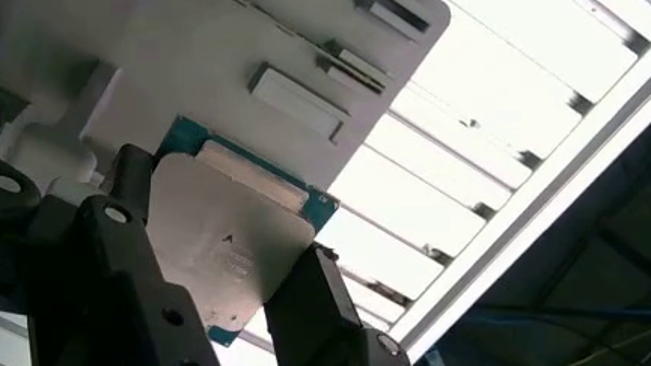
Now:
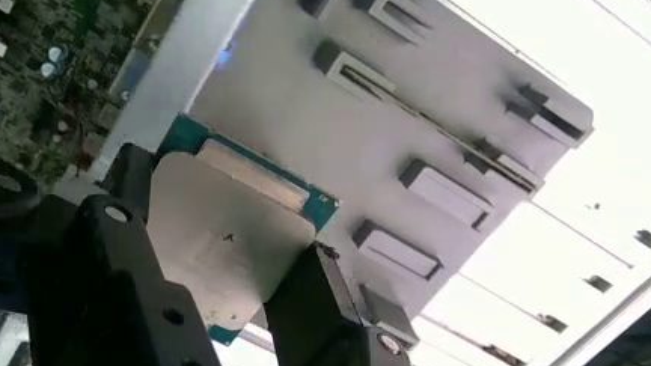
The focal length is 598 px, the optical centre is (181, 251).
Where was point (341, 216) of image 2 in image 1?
hidden
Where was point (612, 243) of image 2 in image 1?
[491, 163]
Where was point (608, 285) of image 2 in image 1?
[492, 212]
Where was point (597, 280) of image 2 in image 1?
[482, 208]
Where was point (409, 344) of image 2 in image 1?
hidden
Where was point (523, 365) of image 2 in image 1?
[411, 303]
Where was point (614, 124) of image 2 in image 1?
[477, 25]
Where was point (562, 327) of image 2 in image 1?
[449, 260]
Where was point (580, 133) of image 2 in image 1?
[428, 24]
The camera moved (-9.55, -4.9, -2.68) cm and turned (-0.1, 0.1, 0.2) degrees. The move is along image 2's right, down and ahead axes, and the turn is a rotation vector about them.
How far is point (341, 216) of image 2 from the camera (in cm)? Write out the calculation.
Match in image 1: hidden, so can't triangulate
Depth by eye ≈ 37.2 cm
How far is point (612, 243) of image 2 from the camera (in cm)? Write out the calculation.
Match in image 1: (491, 163)
Lens distortion: small
Corrected for the turn = (491, 163) rotated by (0.1, -0.1, -0.2) degrees = (489, 161)
Disparity in x = 489 − 612 = -123 px
Pixels from centre = 489 − 181 = 308 px
Depth = (focal length × move right − pixels from centre × move ahead) ÷ disparity = (598 × (-9.55) − 308 × (-2.68)) ÷ (-123) = (-5710.9 − (-825.44)) ÷ (-123) = -4885.46 ÷ (-123) = 39.7 cm
